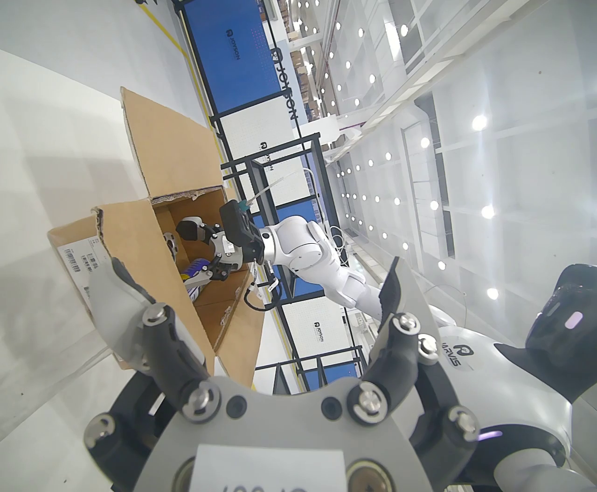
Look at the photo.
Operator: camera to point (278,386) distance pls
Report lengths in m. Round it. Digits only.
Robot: 1.7
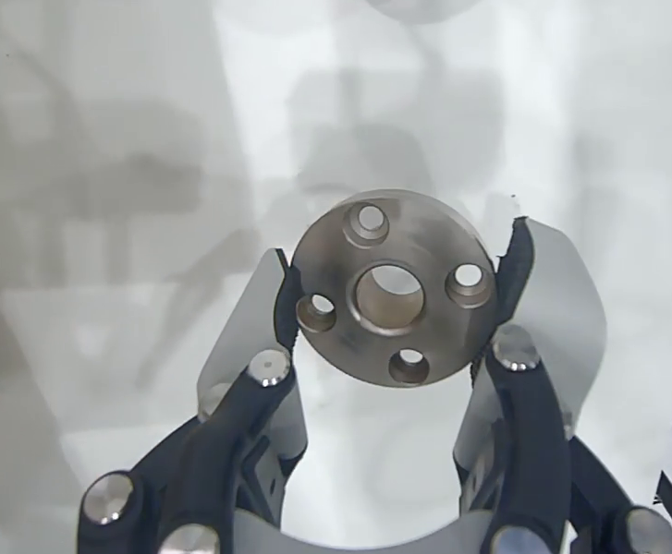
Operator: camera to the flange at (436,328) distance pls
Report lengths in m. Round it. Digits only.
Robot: 0.1
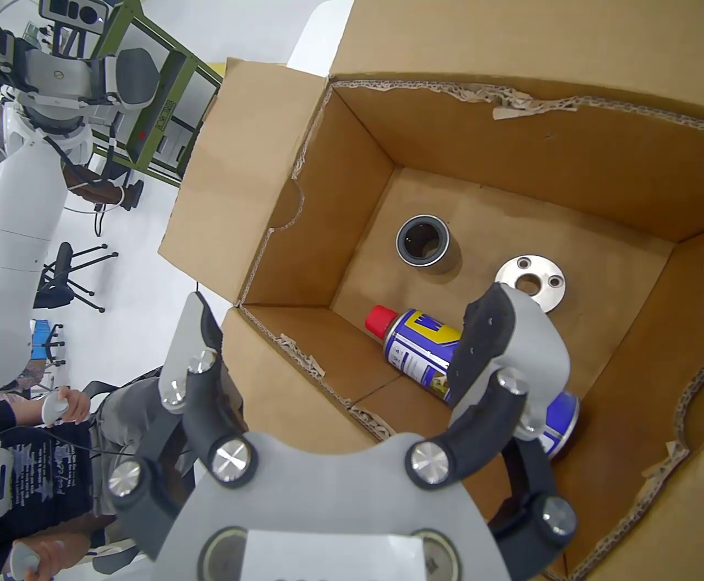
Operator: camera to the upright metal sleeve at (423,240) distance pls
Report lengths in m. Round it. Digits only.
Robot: 0.3
